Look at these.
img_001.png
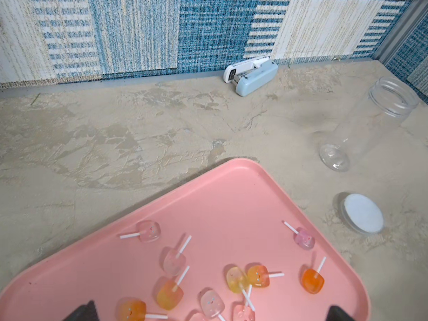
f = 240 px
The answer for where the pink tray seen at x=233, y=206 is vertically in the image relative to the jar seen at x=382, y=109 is down.
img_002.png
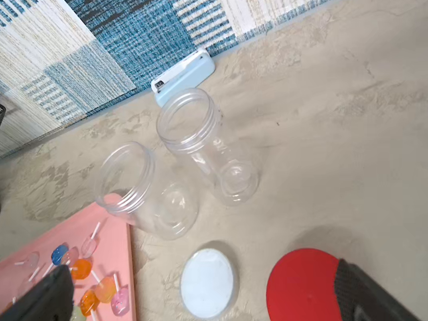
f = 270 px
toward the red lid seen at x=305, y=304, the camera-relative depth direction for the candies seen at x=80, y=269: closer
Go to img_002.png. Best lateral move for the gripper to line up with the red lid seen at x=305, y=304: right.
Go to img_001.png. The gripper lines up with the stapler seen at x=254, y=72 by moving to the right.
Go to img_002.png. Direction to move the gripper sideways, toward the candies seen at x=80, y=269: left.
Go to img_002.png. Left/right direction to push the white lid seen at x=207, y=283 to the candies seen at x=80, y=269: left.
